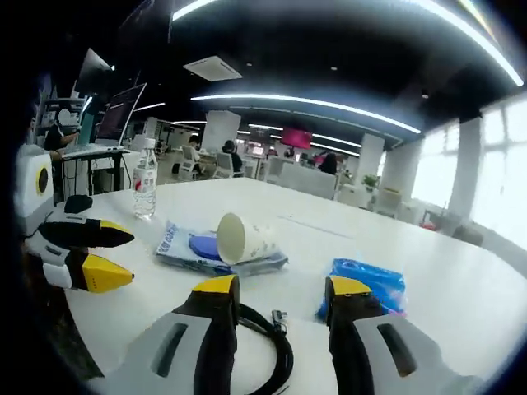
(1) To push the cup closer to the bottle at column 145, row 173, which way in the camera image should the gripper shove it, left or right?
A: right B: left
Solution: B
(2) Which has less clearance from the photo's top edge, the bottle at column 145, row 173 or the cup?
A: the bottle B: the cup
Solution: A
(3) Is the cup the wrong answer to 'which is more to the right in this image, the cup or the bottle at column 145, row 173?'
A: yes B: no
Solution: B
